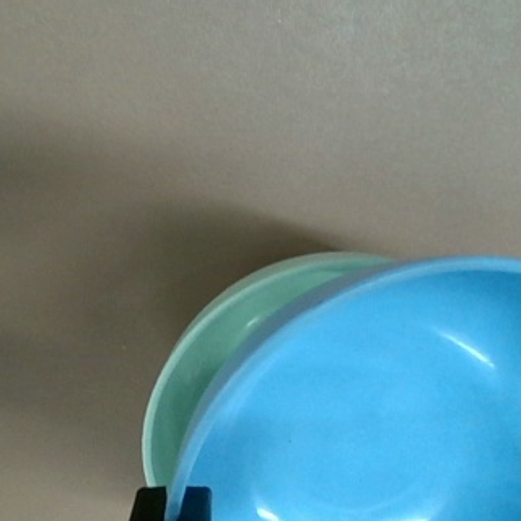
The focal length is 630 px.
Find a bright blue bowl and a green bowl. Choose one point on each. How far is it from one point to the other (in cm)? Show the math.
Bright blue bowl: pixel (456, 433), depth ~ 18.3 cm
Green bowl: pixel (232, 318), depth ~ 19.6 cm
Offset across the image ~ 7.3 cm
Depth offset = 19.6 - 18.3 = 1.3 cm
Total distance = sqrt(offset across the image**2 + depth offset**2) = sqrt(7.3**2 + 1.3**2) = 7.4 cm
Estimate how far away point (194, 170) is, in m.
0.234
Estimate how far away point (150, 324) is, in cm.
25.4
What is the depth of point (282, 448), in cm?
18.4
